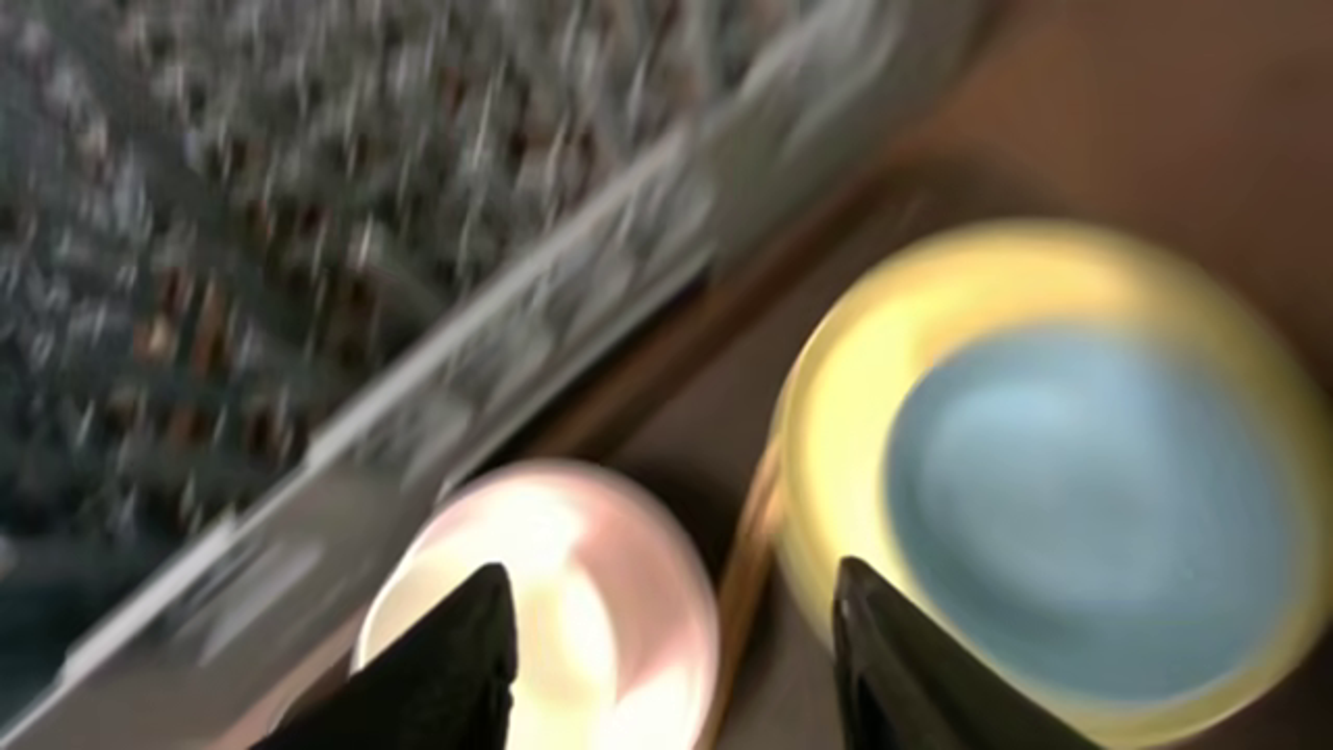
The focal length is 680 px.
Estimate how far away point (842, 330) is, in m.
0.275
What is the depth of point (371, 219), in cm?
33.8
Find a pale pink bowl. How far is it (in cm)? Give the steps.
Pixel: (557, 519)
Edge pixels: (419, 537), (713, 689)
Apparent size = √((713 - 419)² + (689 - 537)²) = 331 px
Real size ≈ 11.6 cm
Depth = focal length · real size / apparent size = 680 · 11.6 / 331 = 23.8 cm
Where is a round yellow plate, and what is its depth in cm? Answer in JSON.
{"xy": [992, 278], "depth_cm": 27.2}
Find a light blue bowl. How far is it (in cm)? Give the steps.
Pixel: (1094, 523)
Edge pixels: (932, 599), (1257, 426)
Apparent size = √((1257 - 932)² + (599 - 426)²) = 368 px
Real size ≈ 13.2 cm
Depth = focal length · real size / apparent size = 680 · 13.2 / 368 = 24.4 cm
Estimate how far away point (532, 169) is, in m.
0.329
